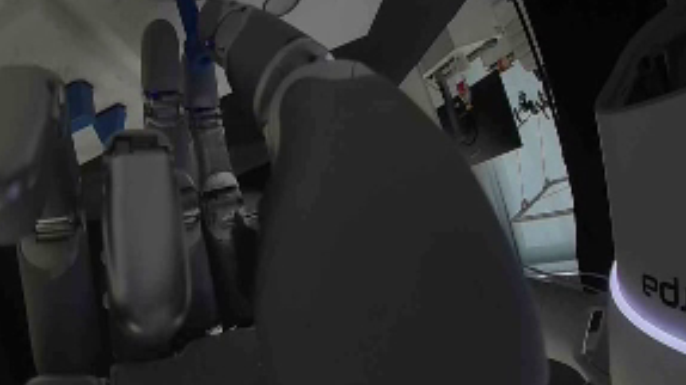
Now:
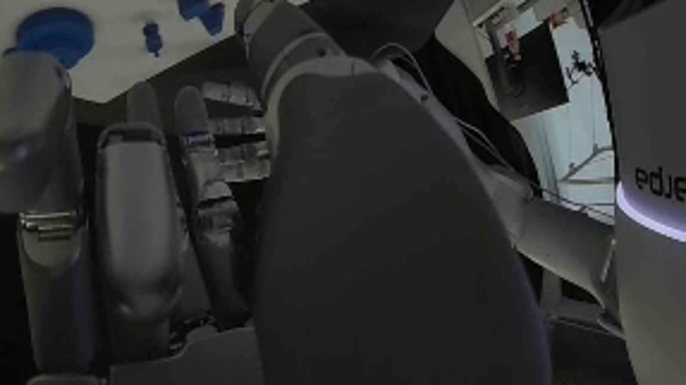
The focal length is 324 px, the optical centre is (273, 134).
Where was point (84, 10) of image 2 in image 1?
out of view
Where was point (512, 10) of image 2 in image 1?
[462, 60]
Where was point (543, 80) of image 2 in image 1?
[495, 126]
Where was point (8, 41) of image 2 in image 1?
out of view
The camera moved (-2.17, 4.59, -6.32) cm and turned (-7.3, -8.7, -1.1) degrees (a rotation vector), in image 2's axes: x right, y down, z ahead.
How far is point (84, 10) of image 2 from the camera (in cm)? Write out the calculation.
Match in image 1: out of view, so can't triangulate
Depth by eye ≈ 20.5 cm
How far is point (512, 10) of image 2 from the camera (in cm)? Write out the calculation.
Match in image 1: (462, 60)
Lens distortion: too large to triangulate
Depth by eye ≈ 139.0 cm
